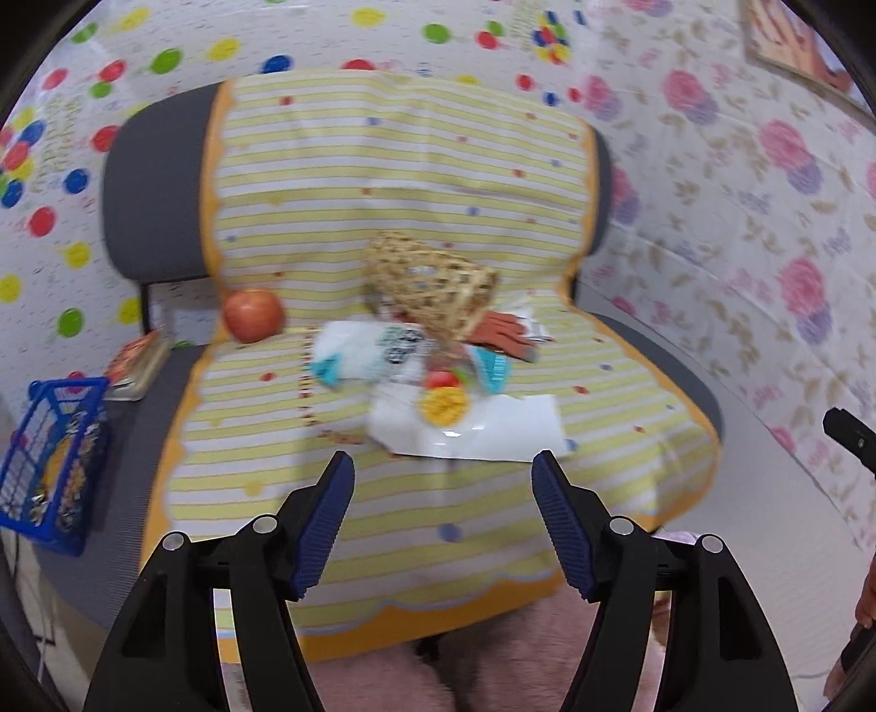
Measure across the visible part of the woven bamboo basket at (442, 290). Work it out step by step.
Actual size: about 14.7 cm
Opposite edges: (365, 263), (486, 312)
Size in pixels = sqrt((486 - 365)^2 + (312 - 263)^2) = 131 px
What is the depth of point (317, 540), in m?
0.076
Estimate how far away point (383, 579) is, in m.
0.176
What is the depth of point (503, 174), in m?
0.417
